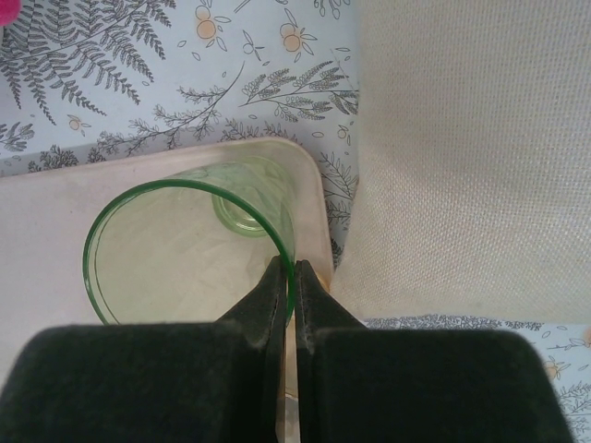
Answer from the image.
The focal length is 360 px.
In terms of distance to the camera, between pixel column 272, row 55 and pixel column 512, row 209 the larger belongs to pixel column 272, row 55.
The estimated depth of pixel column 571, row 275 from the camera is six inches.
The distance of pixel column 512, row 209 from pixel column 395, row 144 is about two inches.
The depth of pixel column 563, row 53 is four inches.
In camera coordinates, pixel column 392, row 202 has a depth of seven inches.
Pixel column 395, row 144 lies at roughly six inches from the camera.
From where the picture was taken, pixel column 362, row 121 is about seven inches away.
The distance separating pixel column 563, row 53 and pixel column 392, row 202 is roughly three inches.
